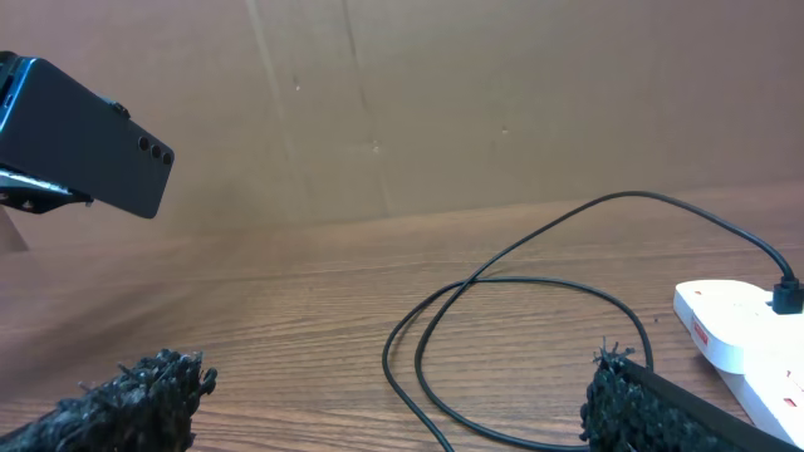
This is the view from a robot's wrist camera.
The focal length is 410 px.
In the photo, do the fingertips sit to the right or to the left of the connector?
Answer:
left
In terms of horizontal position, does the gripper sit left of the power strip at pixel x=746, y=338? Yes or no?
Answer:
yes
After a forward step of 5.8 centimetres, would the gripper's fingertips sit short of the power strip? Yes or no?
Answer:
yes
